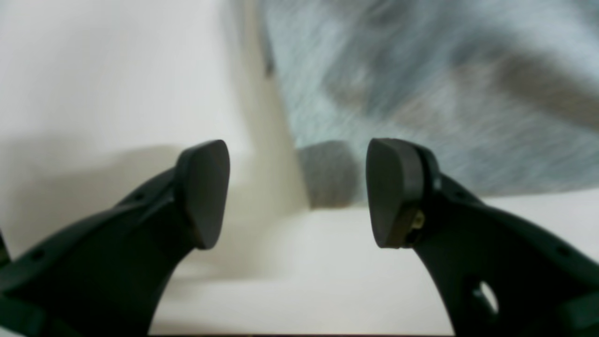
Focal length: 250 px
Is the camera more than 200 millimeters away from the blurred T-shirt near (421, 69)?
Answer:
No.
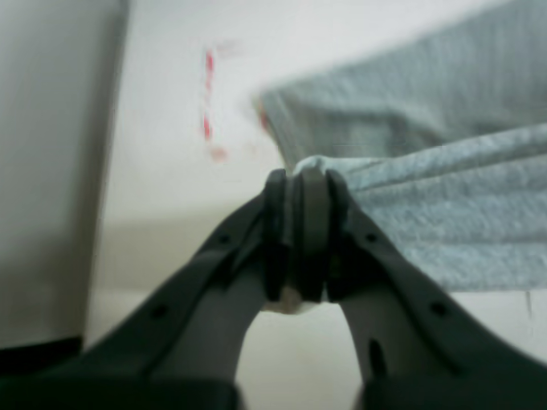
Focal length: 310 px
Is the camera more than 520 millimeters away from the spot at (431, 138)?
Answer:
No.
